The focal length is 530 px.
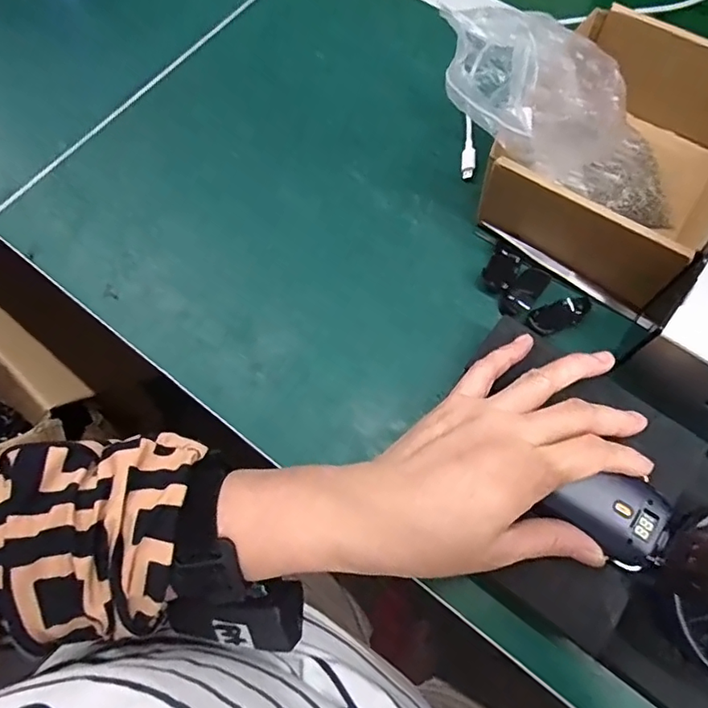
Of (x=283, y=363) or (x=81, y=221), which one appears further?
(x=81, y=221)

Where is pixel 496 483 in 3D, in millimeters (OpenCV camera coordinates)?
(66, 60, 248)

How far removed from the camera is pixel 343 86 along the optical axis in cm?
45.7

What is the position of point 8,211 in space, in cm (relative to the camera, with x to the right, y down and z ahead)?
(-28.1, -11.6, 43.3)

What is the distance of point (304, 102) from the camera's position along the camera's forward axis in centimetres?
44.4

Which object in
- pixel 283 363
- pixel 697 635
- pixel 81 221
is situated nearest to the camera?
pixel 697 635

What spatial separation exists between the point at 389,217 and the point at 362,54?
181 millimetres

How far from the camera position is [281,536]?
0.255 m

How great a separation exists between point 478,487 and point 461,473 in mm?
10

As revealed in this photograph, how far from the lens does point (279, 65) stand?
45.9 centimetres

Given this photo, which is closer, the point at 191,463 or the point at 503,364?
the point at 191,463

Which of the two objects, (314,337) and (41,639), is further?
(314,337)

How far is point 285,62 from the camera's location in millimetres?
461

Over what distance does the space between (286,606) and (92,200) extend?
0.324m

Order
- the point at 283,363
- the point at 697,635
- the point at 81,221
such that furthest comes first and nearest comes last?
the point at 81,221, the point at 283,363, the point at 697,635

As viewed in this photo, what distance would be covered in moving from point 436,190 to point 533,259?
9.4 cm

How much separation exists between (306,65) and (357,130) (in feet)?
0.281

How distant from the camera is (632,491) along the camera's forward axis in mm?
278

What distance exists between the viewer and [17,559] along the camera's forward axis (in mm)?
255

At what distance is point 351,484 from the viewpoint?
265 millimetres

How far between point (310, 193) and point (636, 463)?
0.286 m

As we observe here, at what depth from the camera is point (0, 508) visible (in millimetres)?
264

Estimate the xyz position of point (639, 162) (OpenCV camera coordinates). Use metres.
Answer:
(0.207, -0.139, 0.386)
